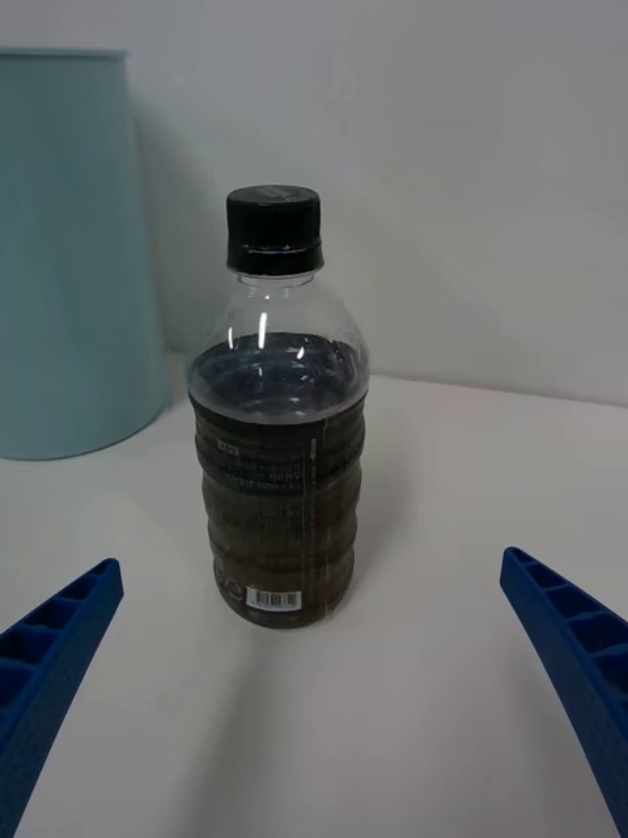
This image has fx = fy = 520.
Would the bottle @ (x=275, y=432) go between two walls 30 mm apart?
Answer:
no
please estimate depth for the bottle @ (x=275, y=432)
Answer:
6.6 in
